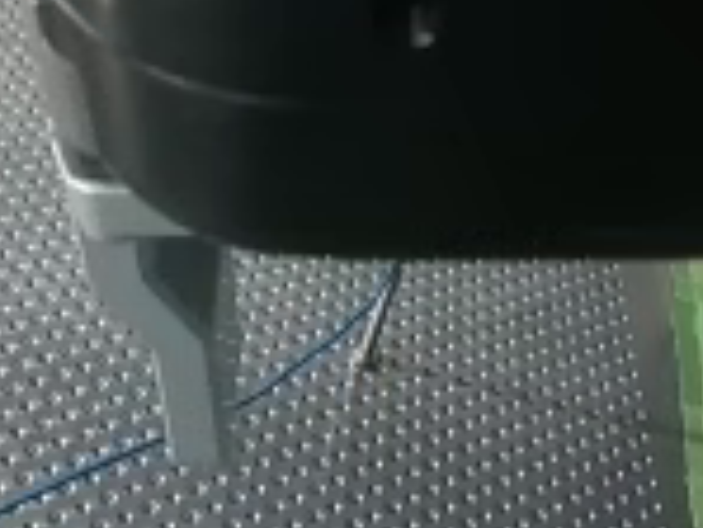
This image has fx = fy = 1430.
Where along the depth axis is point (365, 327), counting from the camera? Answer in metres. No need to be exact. approximately 0.84 metres
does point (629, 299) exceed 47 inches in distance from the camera no
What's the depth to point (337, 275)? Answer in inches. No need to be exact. approximately 35 inches
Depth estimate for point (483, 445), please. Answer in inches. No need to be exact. approximately 31 inches
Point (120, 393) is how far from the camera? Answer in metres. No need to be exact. approximately 0.74 metres
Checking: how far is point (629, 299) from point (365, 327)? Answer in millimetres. approximately 207 millimetres
